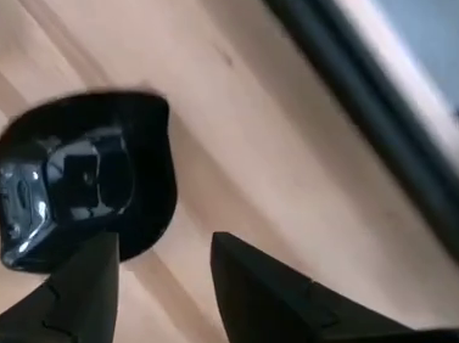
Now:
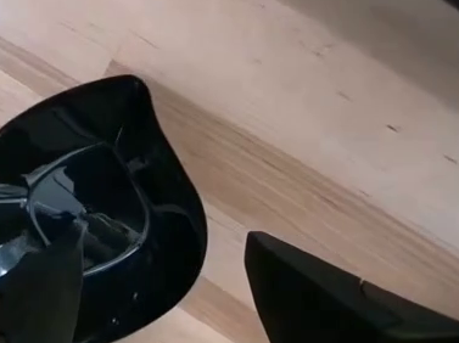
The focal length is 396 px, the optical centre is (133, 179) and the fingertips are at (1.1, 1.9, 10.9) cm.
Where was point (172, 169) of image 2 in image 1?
[165, 170]
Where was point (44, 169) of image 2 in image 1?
[72, 139]
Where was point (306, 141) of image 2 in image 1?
[252, 180]
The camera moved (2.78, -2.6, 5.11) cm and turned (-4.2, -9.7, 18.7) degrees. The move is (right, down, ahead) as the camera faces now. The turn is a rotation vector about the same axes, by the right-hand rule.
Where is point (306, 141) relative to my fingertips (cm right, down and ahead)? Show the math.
Match in image 1: (252, 180)
Lens distortion: small
Corrected for the turn = (252, 180) rotated by (4.2, 9.7, -18.7) degrees = (318, 98)
Parallax in y = 98 - 141 = -43 px
Pixels from centre = 98 - 179 = -81 px
Depth = (focal length * move down - pixels from centre * move ahead) / parallax = (396 * (-2.6) - (-81) * 5.11) / (-43) = (-1029.6 - (-413.91)) / (-43) = -615.69 / (-43) = 14.3 cm
Right of the camera = (x - centre x) * depth / focal length = (306 - 133) * 14.3 / 396 = 6.2 cm
Down from the camera = (y - centre y) * depth / focal length = (141 - 179) * 14.3 / 396 = -1.4 cm
From the fingertips = (right, down, depth) - fingertips = (6.2, -1.4, 14.3) - (1.1, 1.9, 10.9) = (5.1, -3.3, 3.4) cm
Is that point where the fingertips would close? no
